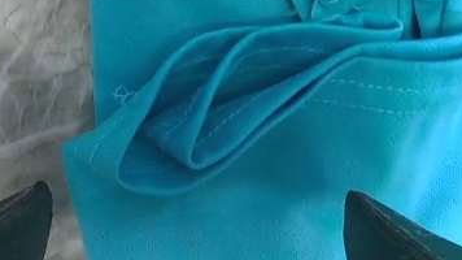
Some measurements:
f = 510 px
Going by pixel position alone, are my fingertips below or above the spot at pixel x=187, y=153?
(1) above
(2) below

2

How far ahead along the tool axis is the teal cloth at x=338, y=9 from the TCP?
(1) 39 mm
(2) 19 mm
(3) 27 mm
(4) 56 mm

4

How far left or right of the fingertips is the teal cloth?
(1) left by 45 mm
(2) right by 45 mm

2

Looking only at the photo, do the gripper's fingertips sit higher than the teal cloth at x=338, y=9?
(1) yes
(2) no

2

